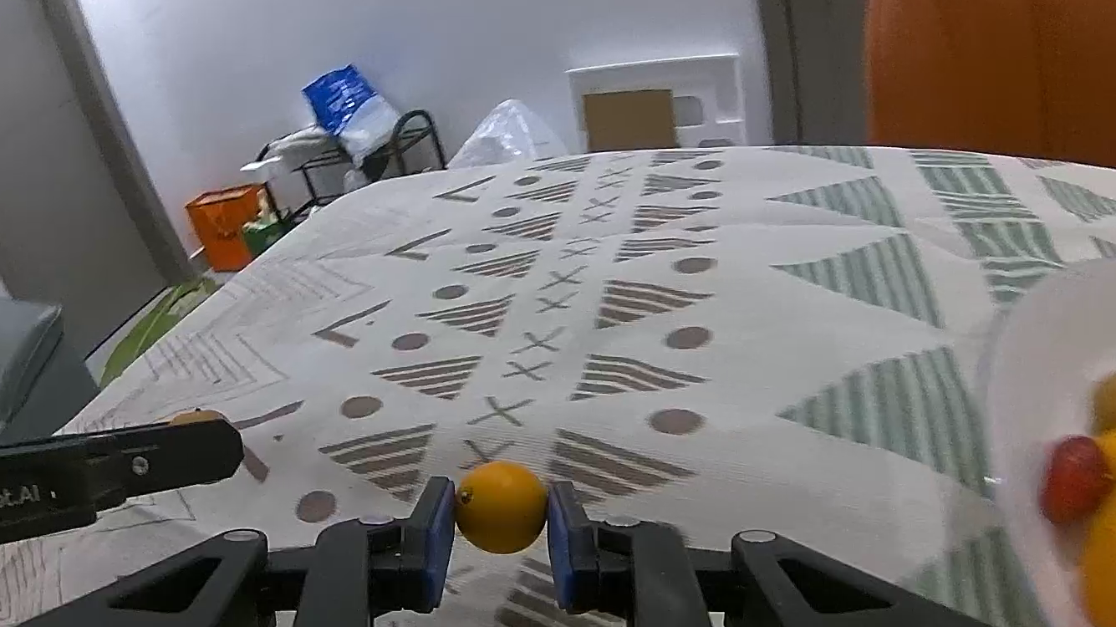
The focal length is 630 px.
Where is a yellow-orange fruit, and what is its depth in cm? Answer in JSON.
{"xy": [504, 507], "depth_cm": 12.3}
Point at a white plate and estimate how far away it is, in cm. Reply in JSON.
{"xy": [1022, 378], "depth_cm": 13.9}
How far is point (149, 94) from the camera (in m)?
2.190
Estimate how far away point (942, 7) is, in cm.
42.1
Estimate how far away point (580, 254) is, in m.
0.313
